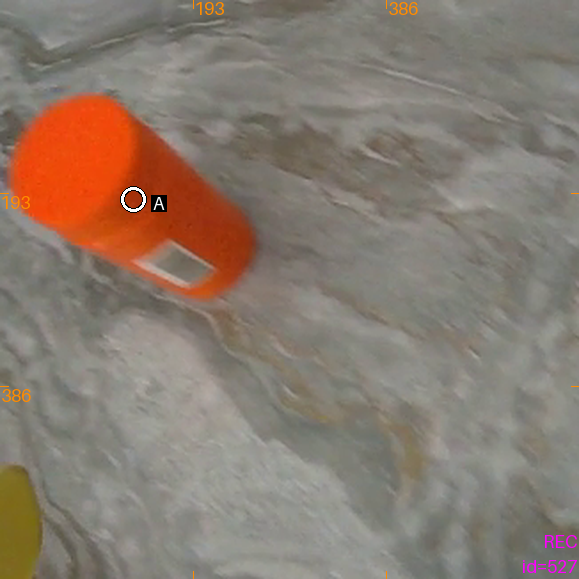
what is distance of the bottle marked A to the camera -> 10 inches
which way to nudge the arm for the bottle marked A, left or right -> left
